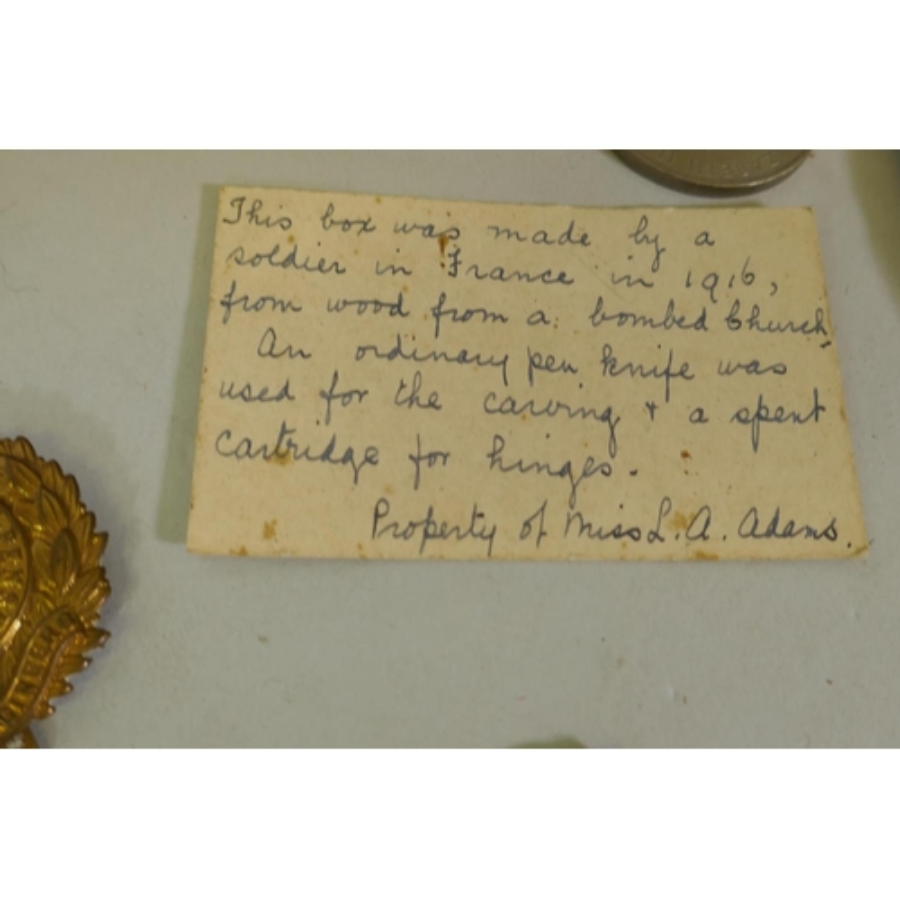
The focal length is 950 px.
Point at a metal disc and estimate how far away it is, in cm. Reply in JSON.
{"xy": [715, 168], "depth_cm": 14.7}
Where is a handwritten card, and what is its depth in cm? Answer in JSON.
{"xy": [517, 382], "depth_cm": 13.8}
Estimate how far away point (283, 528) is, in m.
0.132
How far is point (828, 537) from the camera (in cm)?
13.5
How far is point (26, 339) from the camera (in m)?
0.140
